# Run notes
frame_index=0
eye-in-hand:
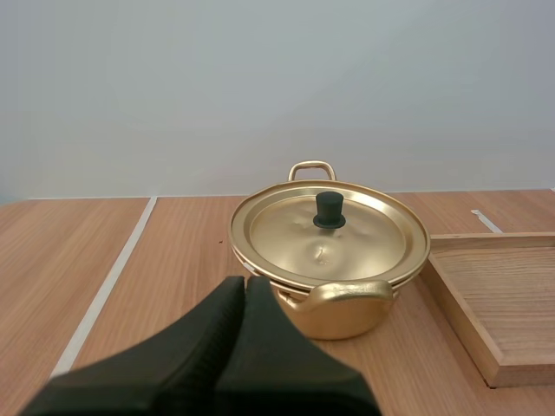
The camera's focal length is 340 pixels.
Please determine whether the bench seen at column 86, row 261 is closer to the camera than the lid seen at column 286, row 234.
no
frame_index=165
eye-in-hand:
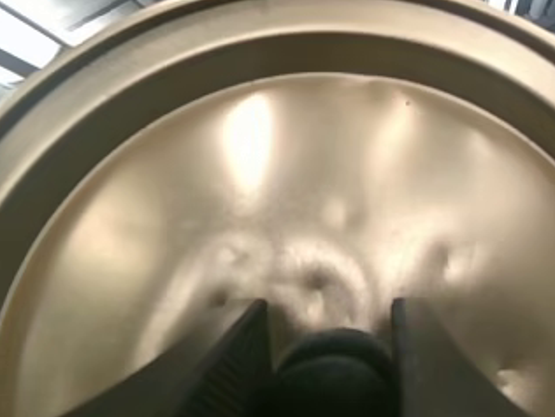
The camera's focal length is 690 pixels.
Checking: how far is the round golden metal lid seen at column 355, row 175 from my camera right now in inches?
~5.9 inches
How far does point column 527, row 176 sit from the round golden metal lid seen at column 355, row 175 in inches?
~1.5 inches
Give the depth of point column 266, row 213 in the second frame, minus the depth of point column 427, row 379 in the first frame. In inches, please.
-3.8 inches
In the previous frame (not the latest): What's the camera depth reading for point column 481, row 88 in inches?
~17.7 inches
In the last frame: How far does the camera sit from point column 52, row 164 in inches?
~6.0 inches
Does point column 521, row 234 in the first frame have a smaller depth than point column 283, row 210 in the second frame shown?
no
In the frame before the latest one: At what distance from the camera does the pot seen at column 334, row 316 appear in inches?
~8.9 inches
